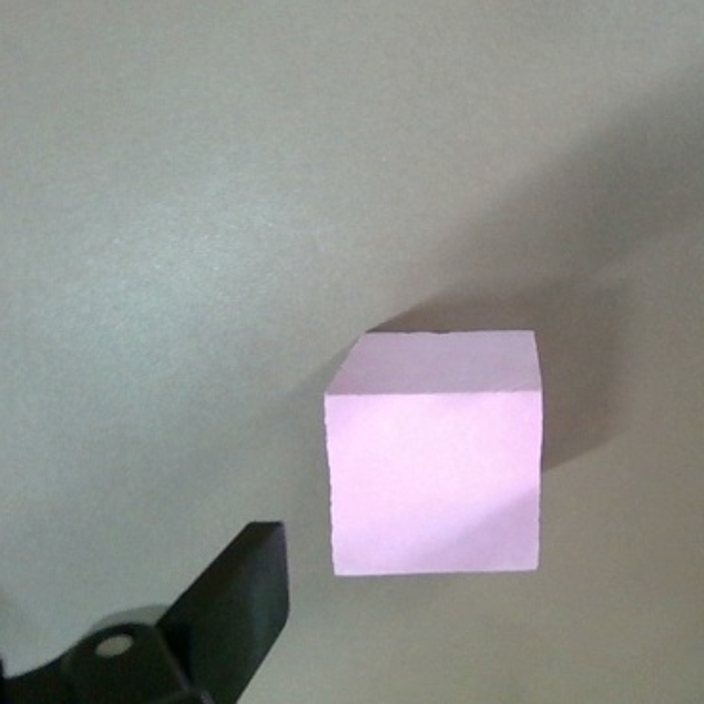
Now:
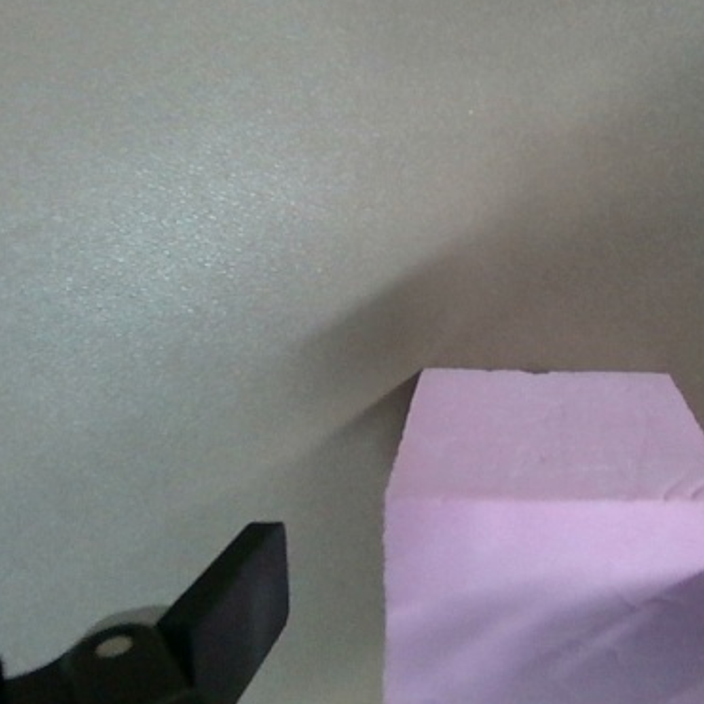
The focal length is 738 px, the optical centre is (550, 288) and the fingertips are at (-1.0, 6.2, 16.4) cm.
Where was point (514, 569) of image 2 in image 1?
[405, 438]
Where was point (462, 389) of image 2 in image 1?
[386, 343]
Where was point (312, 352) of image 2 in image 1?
[287, 324]
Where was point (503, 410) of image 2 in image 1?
[411, 352]
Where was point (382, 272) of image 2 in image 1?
[332, 268]
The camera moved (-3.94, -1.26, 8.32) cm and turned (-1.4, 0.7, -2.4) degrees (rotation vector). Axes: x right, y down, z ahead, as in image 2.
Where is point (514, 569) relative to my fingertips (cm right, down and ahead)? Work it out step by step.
In image 1: (405, 438)
Lens distortion: small
With the camera's turn undone = (405, 438) rotated by (1.4, -0.7, 2.4) degrees = (391, 413)
Shift in y = 413 - 569 = -156 px
Pixels from centre = 413 - 288 = 125 px
Depth = (focal length × move down - pixels from centre × move ahead) / shift = (738 × (-1.26) - 125 × 8.32) / (-156) = (-929.88 - 1040) / (-156) = -1969.88 / (-156) = 12.6 cm
Right of the camera = (x - centre x) × depth / focal length = (514 - 550) × 12.6 / 738 = -0.6 cm
Down from the camera = (y - centre y) × depth / focal length = (569 - 288) × 12.6 / 738 = 4.8 cm
From the fingertips = (right, down, depth) - fingertips = (-0.6, 4.8, 12.6) - (-1.0, 6.2, 16.4) = (0.4, -1.4, -3.8) cm
Between the fingers? maybe
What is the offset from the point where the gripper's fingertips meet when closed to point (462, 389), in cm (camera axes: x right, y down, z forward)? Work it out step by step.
In image 1: (386, 343)
Lens distortion: small
With the camera's turn undone = (386, 343) rotated by (1.4, -0.7, 2.4) degrees = (375, 318)
Shift in x = 375 - 462 = -87 px
Pixels from centre = 375 - 550 = -175 px
Depth = (focal length × move right - pixels from centre × move ahead) / shift = (738 × (-3.94) - (-175) × 8.32) / (-87) = (-2907.72 - (-1456)) / (-87) = -1451.72 / (-87) = 16.7 cm
Right of the camera = (x - centre x) × depth / focal length = (462 - 550) × 16.7 / 738 = -2.0 cm
Down from the camera = (y - centre y) × depth / focal length = (389 - 288) × 16.7 / 738 = 2.3 cm
From the fingertips = (right, down, depth) - fingertips = (-2.0, 2.3, 16.7) - (-1.0, 6.2, 16.4) = (-1.0, -3.9, 0.3) cm
Between the fingers? no
